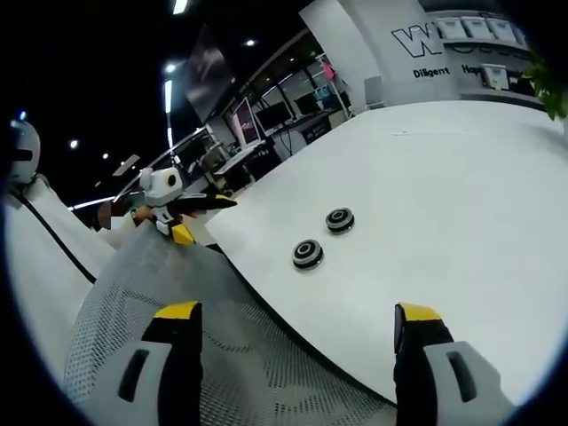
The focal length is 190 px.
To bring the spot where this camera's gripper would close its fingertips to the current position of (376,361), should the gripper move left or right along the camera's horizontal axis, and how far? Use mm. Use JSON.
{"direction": "right", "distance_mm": 68}

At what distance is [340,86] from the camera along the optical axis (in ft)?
7.131

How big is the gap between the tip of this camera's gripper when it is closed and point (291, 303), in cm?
9.6

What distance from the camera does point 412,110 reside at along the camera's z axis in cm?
64.7

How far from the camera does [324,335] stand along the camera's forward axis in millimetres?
159

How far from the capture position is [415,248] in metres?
0.183

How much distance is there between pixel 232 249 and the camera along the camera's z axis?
0.391 metres

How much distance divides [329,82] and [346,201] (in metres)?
2.729

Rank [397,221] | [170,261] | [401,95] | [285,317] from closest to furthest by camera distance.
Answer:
[285,317] < [397,221] < [170,261] < [401,95]

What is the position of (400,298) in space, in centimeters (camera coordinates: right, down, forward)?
(10.6, 7.8, 15.0)

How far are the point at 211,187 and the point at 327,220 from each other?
12.704 ft

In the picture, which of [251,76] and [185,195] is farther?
[251,76]

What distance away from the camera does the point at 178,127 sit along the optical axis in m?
4.033

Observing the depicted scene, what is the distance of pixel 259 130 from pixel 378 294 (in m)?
0.856

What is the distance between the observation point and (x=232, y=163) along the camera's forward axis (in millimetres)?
841

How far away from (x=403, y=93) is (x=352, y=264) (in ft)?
7.644

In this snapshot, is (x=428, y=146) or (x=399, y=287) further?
(x=428, y=146)

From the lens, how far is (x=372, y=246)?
0.727 ft

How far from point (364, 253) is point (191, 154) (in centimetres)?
395.7

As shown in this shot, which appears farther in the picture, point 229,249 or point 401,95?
point 401,95

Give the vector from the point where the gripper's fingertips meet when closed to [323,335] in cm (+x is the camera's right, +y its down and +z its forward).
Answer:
(2.8, 5.5, 3.5)

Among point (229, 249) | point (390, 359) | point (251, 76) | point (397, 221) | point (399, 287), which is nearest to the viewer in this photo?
point (390, 359)

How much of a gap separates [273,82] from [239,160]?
4.049 m

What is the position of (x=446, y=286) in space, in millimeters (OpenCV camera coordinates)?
(151, 66, 128)

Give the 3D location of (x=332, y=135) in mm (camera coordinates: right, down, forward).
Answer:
(195, -398, 826)

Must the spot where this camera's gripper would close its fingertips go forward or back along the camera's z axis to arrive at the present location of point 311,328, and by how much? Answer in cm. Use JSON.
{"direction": "forward", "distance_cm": 4.8}

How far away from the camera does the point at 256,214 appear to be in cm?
48.0
